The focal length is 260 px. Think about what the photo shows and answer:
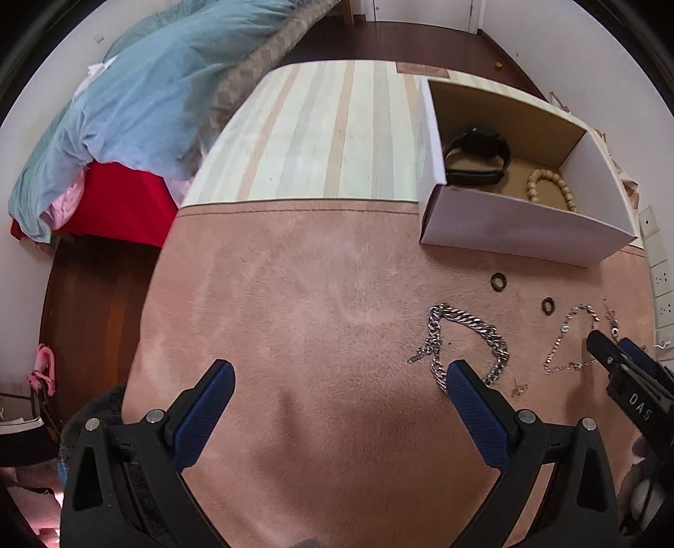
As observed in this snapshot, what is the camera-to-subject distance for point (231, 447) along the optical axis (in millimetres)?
153

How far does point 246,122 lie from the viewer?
9.83 inches

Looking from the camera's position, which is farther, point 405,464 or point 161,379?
point 161,379

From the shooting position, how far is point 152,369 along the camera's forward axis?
0.576ft

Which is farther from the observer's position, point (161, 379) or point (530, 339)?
point (161, 379)

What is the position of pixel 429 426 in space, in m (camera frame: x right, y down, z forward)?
(0.060, 0.092, 0.145)

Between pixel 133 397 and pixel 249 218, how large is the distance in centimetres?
20.4

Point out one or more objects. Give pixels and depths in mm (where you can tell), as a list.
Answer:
- black band (475,156)
- pink mat (294,295): 181 mm
- chunky silver chain (467,337)
- striped tabletop (328,126): 229 mm
- blue duvet (147,105)
- wooden bead bracelet (552,190)

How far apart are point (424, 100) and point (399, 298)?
141 millimetres

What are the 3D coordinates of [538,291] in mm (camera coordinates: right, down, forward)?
(157, 5, 159)

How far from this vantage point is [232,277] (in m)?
0.191

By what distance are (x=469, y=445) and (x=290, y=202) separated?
23.2 cm

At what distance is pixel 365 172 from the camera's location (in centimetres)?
20.6

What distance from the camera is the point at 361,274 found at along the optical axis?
0.180 metres

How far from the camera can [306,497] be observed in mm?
138

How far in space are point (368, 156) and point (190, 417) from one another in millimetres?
228

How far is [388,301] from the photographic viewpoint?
172 mm

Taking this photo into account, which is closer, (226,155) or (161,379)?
(161,379)
